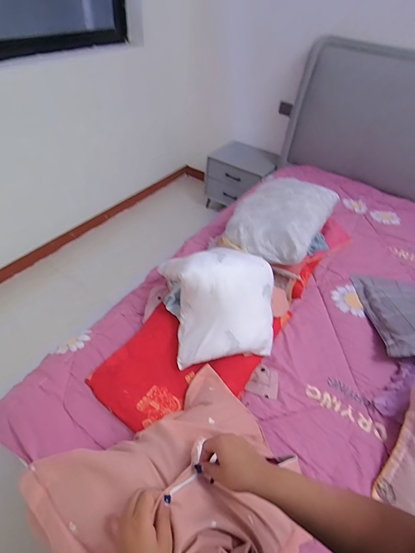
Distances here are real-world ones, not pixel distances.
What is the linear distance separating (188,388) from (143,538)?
534 mm

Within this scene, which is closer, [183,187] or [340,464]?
[340,464]

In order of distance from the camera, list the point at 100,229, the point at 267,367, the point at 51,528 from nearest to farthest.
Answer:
the point at 51,528 → the point at 267,367 → the point at 100,229

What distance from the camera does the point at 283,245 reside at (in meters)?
1.144

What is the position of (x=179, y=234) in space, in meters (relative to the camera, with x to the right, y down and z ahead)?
(-0.211, -0.317, 2.367)

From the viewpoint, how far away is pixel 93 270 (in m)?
2.086

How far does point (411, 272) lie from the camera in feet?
4.488

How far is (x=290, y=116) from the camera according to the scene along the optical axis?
80.29 inches

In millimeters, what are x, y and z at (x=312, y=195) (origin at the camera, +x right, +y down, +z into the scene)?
(421, -323, 1269)

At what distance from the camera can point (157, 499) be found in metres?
0.393

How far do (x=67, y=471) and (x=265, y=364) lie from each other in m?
0.658

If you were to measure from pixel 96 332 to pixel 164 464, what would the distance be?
657 mm

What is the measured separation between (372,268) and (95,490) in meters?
1.383

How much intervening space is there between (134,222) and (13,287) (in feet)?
2.843

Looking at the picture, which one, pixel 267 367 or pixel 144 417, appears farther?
pixel 267 367

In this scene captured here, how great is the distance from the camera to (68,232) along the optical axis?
2106mm

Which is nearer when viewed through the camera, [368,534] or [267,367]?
[368,534]

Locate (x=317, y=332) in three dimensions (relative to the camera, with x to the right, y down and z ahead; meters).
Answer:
(0.395, 0.205, 1.121)

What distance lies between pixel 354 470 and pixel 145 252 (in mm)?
1794

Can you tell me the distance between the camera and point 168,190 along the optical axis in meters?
2.416

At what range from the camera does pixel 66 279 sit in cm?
199.7

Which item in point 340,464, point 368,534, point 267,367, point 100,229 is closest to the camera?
point 368,534

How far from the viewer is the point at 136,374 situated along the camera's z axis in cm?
89.2
